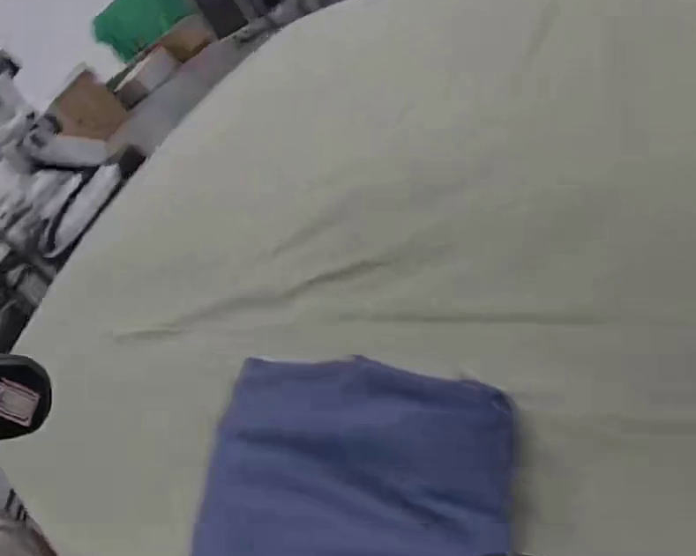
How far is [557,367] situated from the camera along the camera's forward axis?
0.283 metres

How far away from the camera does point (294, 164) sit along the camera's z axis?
2.301 ft

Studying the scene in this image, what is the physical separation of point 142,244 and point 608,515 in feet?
2.718

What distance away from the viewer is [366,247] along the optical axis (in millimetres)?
474

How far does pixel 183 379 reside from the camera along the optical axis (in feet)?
1.671

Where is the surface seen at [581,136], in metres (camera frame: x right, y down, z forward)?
(0.208, -0.139, 0.423)

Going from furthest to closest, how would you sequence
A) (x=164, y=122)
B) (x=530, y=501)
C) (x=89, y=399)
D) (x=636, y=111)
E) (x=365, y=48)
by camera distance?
(x=164, y=122) → (x=365, y=48) → (x=89, y=399) → (x=636, y=111) → (x=530, y=501)

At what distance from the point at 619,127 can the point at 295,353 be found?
356 millimetres

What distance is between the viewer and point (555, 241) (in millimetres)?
353

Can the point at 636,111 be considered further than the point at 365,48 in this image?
No

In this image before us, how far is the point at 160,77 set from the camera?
7.007 meters

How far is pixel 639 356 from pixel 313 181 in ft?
1.512

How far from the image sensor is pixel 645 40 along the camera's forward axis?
1.613 feet

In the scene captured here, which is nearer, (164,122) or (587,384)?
(587,384)

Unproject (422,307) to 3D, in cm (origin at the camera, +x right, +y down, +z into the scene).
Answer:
(5.7, 2.3, 38.2)

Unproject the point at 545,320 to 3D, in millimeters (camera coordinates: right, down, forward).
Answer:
(129, 27, 312)

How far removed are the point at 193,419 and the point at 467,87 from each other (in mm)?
488

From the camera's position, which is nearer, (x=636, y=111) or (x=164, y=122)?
(x=636, y=111)

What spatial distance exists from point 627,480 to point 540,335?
0.379ft

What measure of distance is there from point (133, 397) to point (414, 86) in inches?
20.95

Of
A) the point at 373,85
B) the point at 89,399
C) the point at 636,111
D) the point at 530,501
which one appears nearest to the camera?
the point at 530,501

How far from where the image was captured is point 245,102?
1107mm

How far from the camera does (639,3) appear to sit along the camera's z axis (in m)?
0.573
